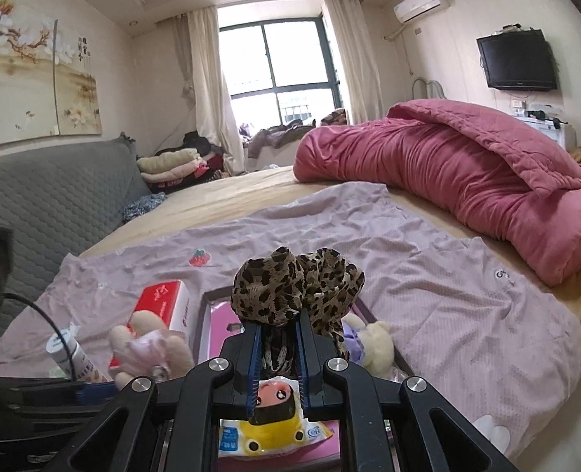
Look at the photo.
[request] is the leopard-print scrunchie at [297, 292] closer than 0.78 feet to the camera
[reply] yes
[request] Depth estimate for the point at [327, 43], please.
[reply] approx. 10.2 feet
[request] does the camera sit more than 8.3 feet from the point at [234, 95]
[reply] yes
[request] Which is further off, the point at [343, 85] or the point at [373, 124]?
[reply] the point at [343, 85]
